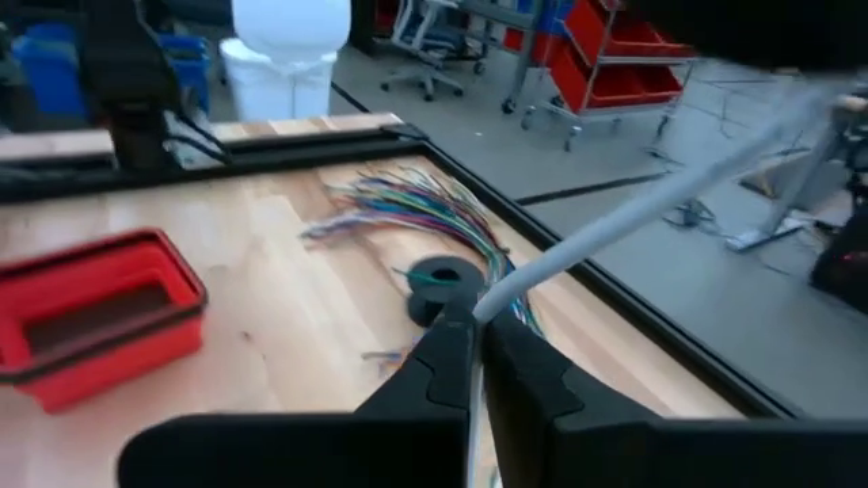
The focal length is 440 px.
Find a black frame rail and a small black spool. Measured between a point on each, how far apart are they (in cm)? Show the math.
Black frame rail: at (281, 153), depth: about 58.1 cm
Small black spool: at (448, 270), depth: about 39.0 cm
Offset across the image: about 26.0 cm
Depth offset = 58.1 - 39.0 = 19.1 cm
Total distance = sqrt(offset across the image^2 + depth offset^2) = sqrt(26.0^2 + 19.1^2) = 32.3 cm
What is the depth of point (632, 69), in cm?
300.7
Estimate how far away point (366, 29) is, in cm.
392.2
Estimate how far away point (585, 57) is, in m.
2.746
